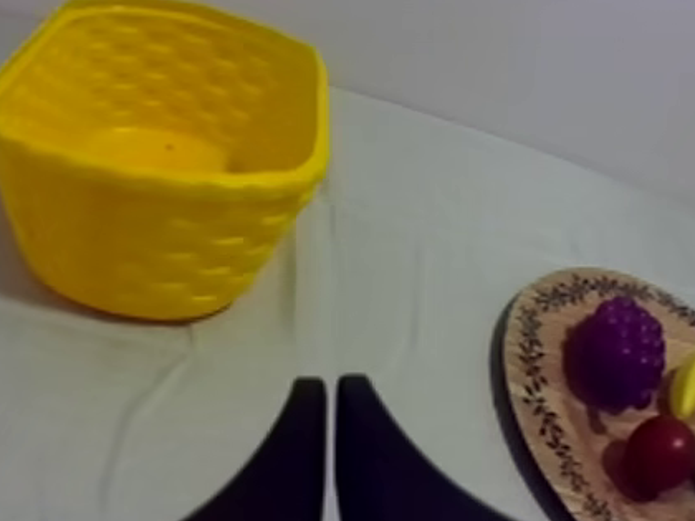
<question>Say how far the board @ (546, 415) is from the spot at (204, 20).</question>
<answer>~36.9 centimeters.</answer>
<question>Can you estimate how far the basket @ (159, 148) is from the spot at (647, 187)?</question>
<answer>~61.8 centimeters.</answer>
<question>Which has the larger distance to the camera, the board @ (546, 415) or the basket @ (159, 148)?</question>
<answer>The basket.</answer>
<question>Estimate the depth separation of the spot at (647, 187) relative to the spot at (12, 134).</question>
<answer>~51.2 centimeters.</answer>
<question>In this picture, how far from the camera is the spot at (275, 91)?</question>
<answer>~46.7 centimeters.</answer>
<question>How far away does the spot at (391, 255) sit from the point where this was shot?</question>
<answer>~48.5 centimeters.</answer>
<question>depth of the spot at (35, 358)</question>
<answer>~31.3 centimeters.</answer>
